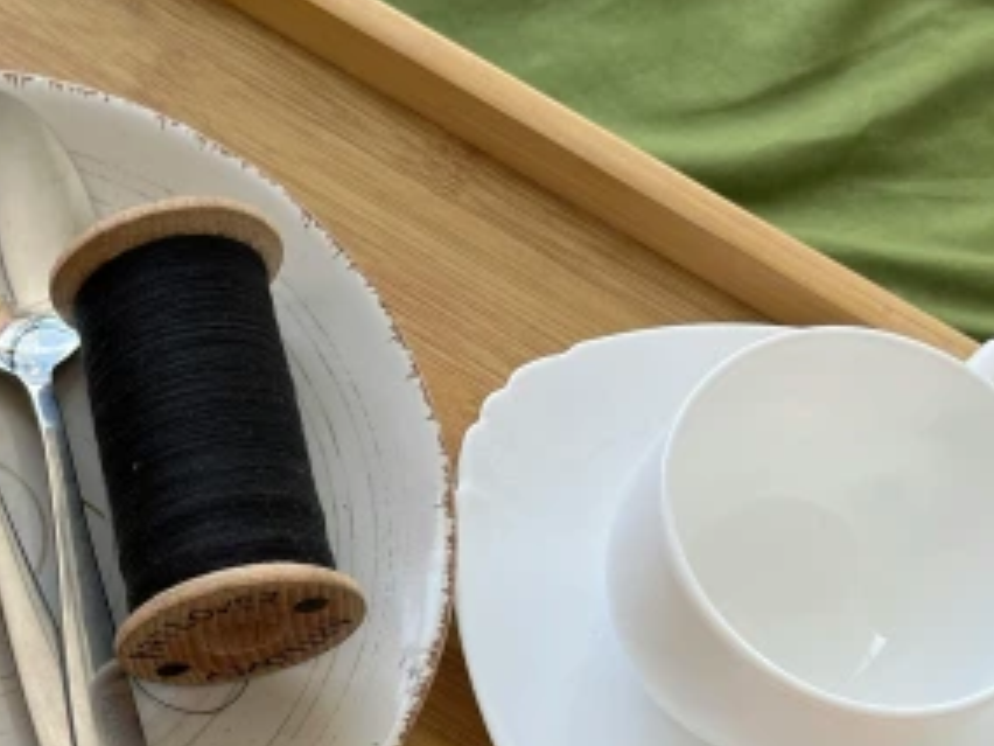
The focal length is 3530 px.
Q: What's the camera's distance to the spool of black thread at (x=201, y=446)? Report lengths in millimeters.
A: 735 mm
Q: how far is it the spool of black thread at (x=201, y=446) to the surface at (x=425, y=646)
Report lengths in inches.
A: 2.7 in
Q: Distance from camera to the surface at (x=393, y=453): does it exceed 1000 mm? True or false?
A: false
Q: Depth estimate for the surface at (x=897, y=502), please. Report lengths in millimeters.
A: 764 mm
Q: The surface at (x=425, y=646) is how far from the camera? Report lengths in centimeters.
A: 75.8 cm
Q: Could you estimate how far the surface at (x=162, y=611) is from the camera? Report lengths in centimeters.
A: 72.4 cm
